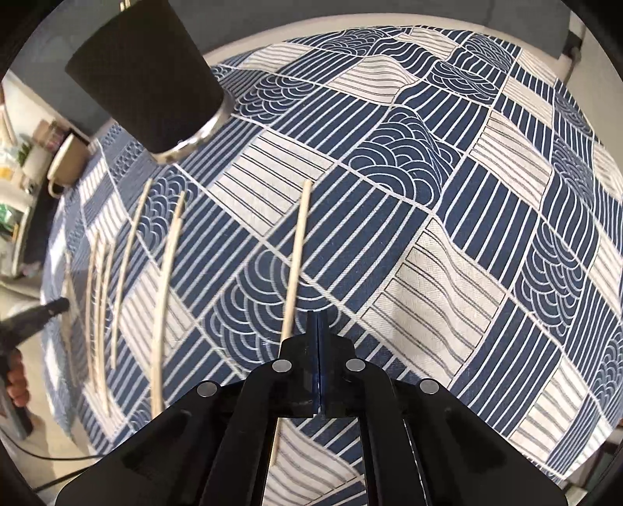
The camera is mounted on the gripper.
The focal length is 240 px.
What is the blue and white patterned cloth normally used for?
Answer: It is used to cover and protect a table while making it look nice.
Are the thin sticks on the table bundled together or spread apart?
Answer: Spread apart
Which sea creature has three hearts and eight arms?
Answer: An octopus
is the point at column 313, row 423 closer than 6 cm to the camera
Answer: no
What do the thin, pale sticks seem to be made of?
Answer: Wood or bamboo
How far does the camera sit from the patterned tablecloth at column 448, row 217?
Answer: 13.1 cm
